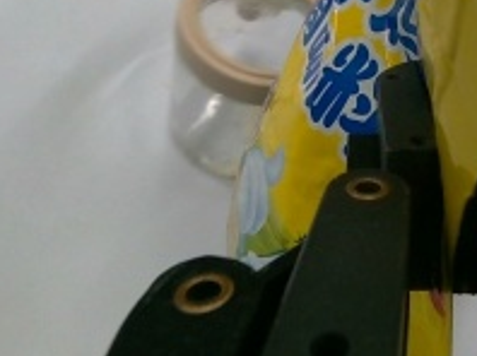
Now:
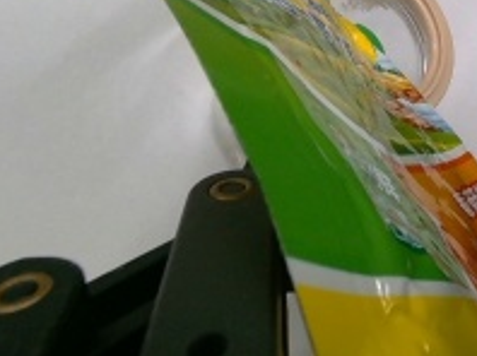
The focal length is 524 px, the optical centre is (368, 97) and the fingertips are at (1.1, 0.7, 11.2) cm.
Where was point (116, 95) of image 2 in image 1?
[88, 124]
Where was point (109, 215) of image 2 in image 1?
[98, 219]
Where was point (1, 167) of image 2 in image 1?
[1, 195]
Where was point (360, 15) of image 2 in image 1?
[271, 20]
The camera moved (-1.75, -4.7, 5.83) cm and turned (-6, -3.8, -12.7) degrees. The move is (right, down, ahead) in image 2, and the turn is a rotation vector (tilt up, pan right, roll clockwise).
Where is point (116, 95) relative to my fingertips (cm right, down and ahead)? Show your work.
Same point in image 1: (88, 124)
Lens distortion: small
Without the rotation = (88, 124) rotated by (6, 3.8, 12.7) degrees = (136, 13)
Disparity in y = 13 − 95 = -82 px
Pixels from centre = 13 − 97 = -84 px
Depth = (focal length × move down − pixels from centre × move ahead) ÷ disparity = (524 × (-4.7) − (-84) × 5.83) ÷ (-82) = (-2462.8 − (-489.72)) ÷ (-82) = -1973.08 ÷ (-82) = 24.1 cm
Right of the camera = (x − centre x) × depth ÷ focal length = (116 − 368) × 24.1 ÷ 524 = -11.6 cm
Down from the camera = (y − centre y) × depth ÷ focal length = (95 − 97) × 24.1 ÷ 524 = -0.1 cm
From the fingertips = (right, down, depth) − fingertips = (-11.6, -0.1, 24.1) − (1.1, 0.7, 11.2) = (-12.7, -0.8, 12.9) cm
Between the fingers? no
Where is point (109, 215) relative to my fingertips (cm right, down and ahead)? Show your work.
Same point in image 1: (98, 219)
Lens distortion: small
Without the rotation = (98, 219) rotated by (6, 3.8, 12.7) degrees = (130, 104)
Disparity in y = 104 − 215 = -111 px
Pixels from centre = 104 − 97 = 7 px
Depth = (focal length × move down − pixels from centre × move ahead) ÷ disparity = (524 × (-4.7) − 7 × 5.83) ÷ (-111) = (-2462.8 − 40.81) ÷ (-111) = -2503.61 ÷ (-111) = 22.6 cm
Right of the camera = (x − centre x) × depth ÷ focal length = (109 − 368) × 22.6 ÷ 524 = -11.2 cm
Down from the camera = (y − centre y) × depth ÷ focal length = (215 − 97) × 22.6 ÷ 524 = 5.1 cm
From the fingertips = (right, down, depth) − fingertips = (-11.2, 5.1, 22.6) − (1.1, 0.7, 11.2) = (-12.3, 4.4, 11.4) cm
Between the fingers? no
